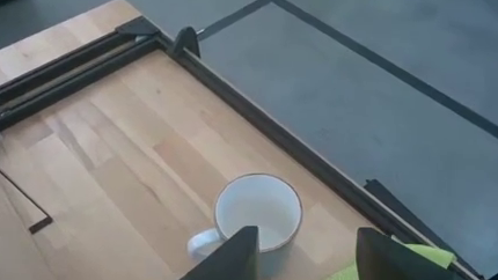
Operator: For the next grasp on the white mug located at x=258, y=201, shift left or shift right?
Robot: Left
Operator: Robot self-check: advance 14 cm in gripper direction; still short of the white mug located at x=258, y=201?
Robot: Yes
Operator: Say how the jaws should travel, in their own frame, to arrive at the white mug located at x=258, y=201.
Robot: 3.5 cm to the left / 10.6 cm down / 27.8 cm forward
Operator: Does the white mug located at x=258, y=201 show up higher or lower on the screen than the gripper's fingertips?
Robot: Higher
